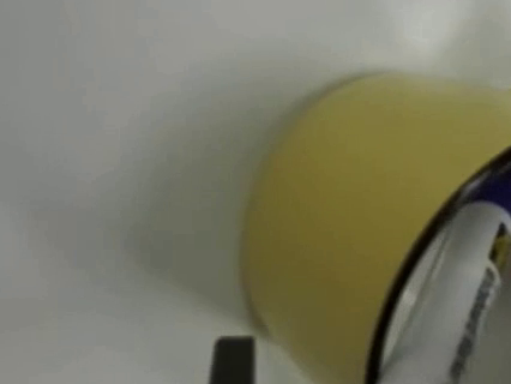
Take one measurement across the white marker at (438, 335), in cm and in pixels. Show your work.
Real span ≈ 1.3 cm
Edges: (407, 325), (474, 348)
Apparent span = sqrt((474 - 407)^2 + (348 - 325)^2) = 71 px
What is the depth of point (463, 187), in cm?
15.1
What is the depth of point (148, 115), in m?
0.21
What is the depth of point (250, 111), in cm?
22.3
